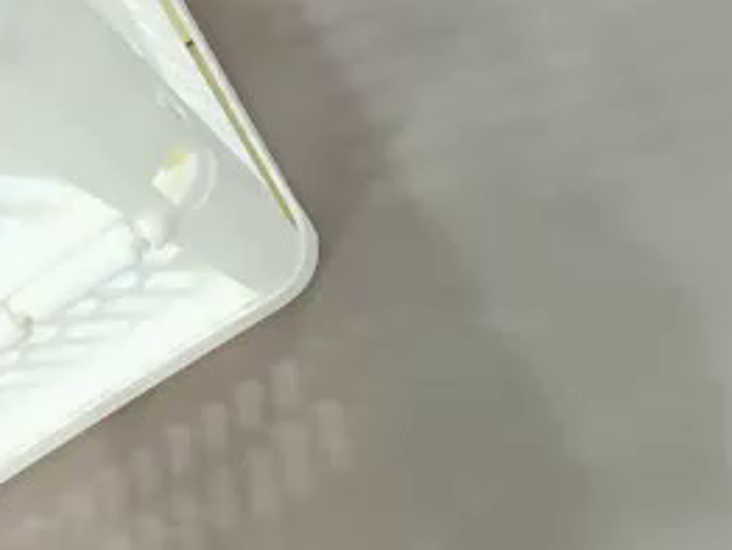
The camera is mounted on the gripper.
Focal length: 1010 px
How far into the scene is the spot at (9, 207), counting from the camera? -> 0.153m
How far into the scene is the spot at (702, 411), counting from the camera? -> 0.240m
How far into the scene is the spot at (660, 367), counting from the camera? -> 0.244m
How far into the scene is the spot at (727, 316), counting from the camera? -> 0.243m
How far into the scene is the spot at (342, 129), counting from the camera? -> 0.273m
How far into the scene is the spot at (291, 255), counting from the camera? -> 0.254m
